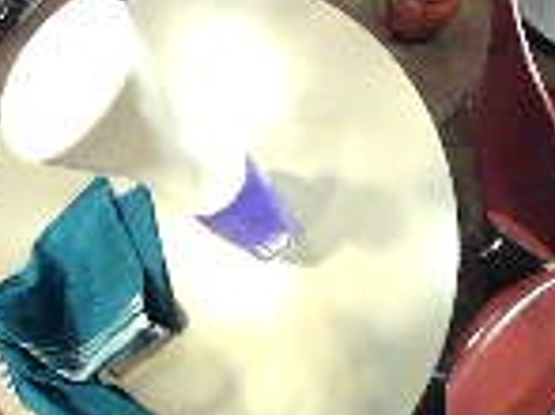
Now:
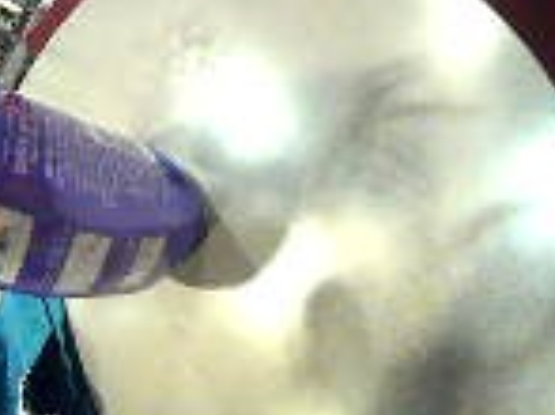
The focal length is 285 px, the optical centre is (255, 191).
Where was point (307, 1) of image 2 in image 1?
[373, 137]
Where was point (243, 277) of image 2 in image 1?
[310, 261]
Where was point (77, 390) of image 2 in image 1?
[169, 307]
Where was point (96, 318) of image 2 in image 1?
[199, 264]
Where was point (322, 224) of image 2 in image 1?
[350, 249]
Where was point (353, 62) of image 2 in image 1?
[383, 185]
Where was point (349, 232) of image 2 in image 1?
[359, 255]
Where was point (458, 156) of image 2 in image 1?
[407, 241]
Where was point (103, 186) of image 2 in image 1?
[291, 220]
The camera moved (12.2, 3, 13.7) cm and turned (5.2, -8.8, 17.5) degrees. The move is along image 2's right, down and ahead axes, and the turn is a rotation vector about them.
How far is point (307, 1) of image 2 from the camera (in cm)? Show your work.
Same point in image 1: (373, 137)
Lens distortion: too large to triangulate
Depth ≈ 14.0 cm
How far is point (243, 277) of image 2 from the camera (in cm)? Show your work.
Same point in image 1: (310, 261)
Lens distortion: small
With the camera's turn undone = (310, 261) rotated by (-5.2, 8.8, -17.5) degrees = (383, 264)
Shift in x = 383 - 243 = 140 px
Pixels from centre = 383 - 255 = 128 px
Depth = (focal length · move right - pixels from centre · move ahead) / shift = (285 · 12.2 - 128 · 13.7) / 140 = (3477 - 1753.6) / 140 = 1723.4 / 140 = 12.3 cm
